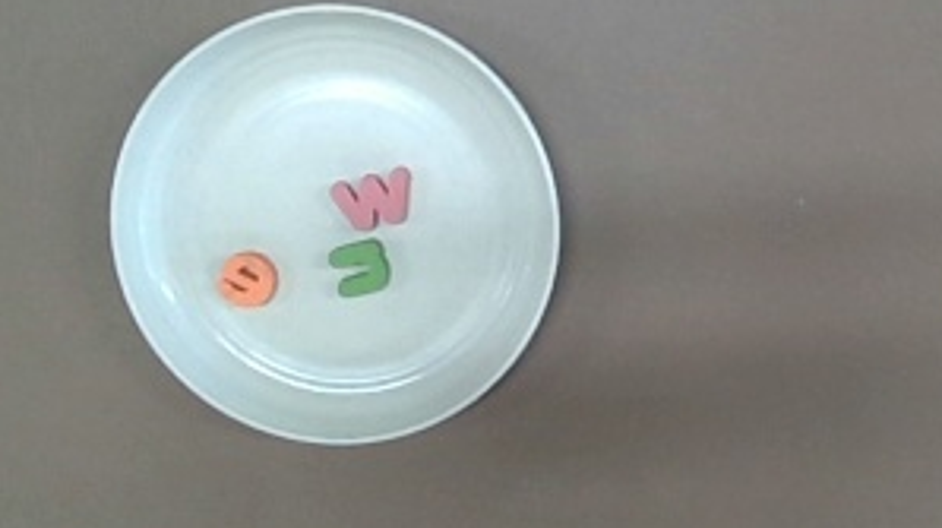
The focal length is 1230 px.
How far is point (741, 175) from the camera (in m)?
0.558
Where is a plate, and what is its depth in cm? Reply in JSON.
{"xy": [336, 188], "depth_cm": 55.4}
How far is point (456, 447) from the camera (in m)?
0.577
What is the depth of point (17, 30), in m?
0.552
